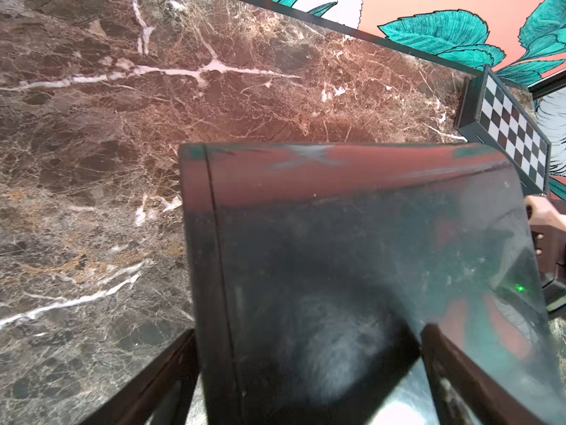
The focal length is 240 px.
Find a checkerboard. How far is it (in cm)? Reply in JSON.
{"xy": [494, 121], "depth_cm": 43.3}
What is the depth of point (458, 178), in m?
0.130
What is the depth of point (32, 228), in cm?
18.5
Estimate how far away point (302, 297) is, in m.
0.080
